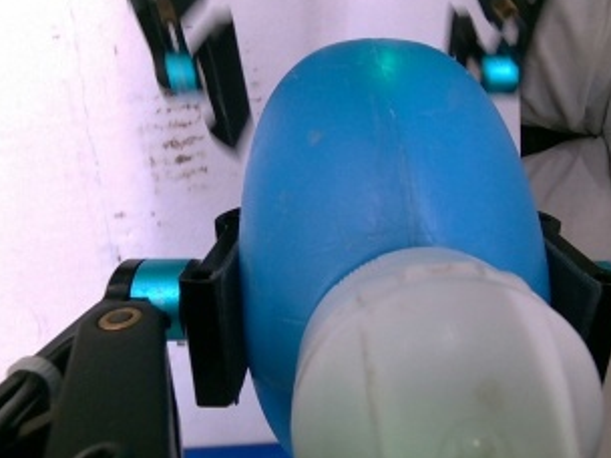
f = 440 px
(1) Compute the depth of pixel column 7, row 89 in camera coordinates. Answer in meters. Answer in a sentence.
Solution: The camera is separated from pixel column 7, row 89 by 0.310m.
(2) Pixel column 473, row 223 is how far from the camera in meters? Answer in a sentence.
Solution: From where the picture was taken, pixel column 473, row 223 is about 0.078m away.
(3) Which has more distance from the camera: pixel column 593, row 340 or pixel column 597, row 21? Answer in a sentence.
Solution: Given pixel column 597, row 21 and pixel column 593, row 340, the farther one from the lens is pixel column 597, row 21.
